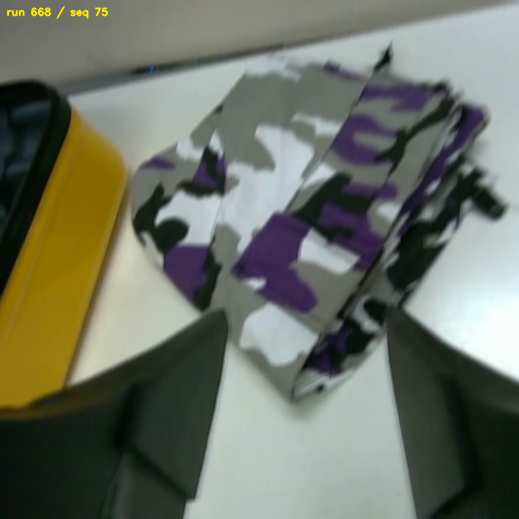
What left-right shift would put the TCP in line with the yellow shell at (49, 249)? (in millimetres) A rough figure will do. Left: 245 mm
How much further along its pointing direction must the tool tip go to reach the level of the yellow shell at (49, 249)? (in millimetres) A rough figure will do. 181 mm
